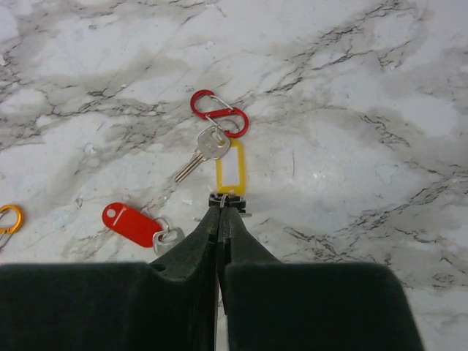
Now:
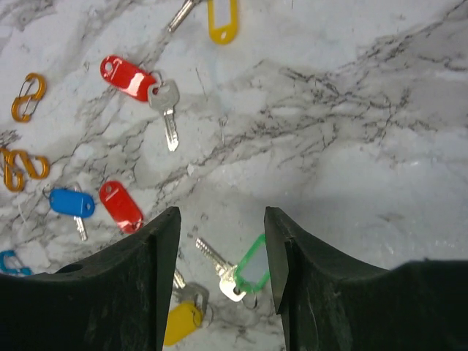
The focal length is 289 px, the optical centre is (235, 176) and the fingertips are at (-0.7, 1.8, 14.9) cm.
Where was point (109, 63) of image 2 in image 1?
[112, 209]
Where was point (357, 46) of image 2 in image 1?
[348, 215]
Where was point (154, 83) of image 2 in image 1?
[160, 231]
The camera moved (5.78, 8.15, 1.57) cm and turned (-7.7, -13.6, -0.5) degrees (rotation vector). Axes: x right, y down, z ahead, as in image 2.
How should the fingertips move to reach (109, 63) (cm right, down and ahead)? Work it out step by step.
Same point in image 1: (112, 209)
Lens distortion: small
Without the rotation = (112, 209) rotated by (7.7, 13.6, 0.5) degrees = (187, 168)
Parallax in y = 168 - 63 = 105 px
Pixels from centre = 168 - 176 = -8 px
Depth = (focal length * move down - pixels from centre * move ahead) / parallax = (289 * 8.15 - (-8) * 1.57) / 105 = (2355.35 - (-12.56)) / 105 = 2367.91 / 105 = 22.6 cm
Right of the camera ~ -10.0 cm
Down from the camera ~ -9.0 cm
From the fingertips = (right, down, depth) - fingertips = (-10.0, -9.0, 22.6) - (-0.7, 1.8, 14.9) = (-9.3, -10.8, 7.7) cm
Between the fingers? no
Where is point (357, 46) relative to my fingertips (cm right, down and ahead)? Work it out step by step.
Same point in image 1: (348, 215)
Lens distortion: small
Without the rotation = (348, 215) rotated by (7.7, 13.6, 0.5) degrees = (435, 180)
Parallax in y = 180 - 46 = 134 px
Pixels from centre = 180 - 176 = 4 px
Depth = (focal length * move down - pixels from centre * move ahead) / parallax = (289 * 8.15 - 4 * 1.57) / 134 = (2355.35 - 6.28) / 134 = 2349.07 / 134 = 17.5 cm
Right of the camera ~ 7.5 cm
Down from the camera ~ -8.0 cm
From the fingertips = (right, down, depth) - fingertips = (7.5, -8.0, 17.5) - (-0.7, 1.8, 14.9) = (8.2, -9.8, 2.6) cm
Between the fingers? no
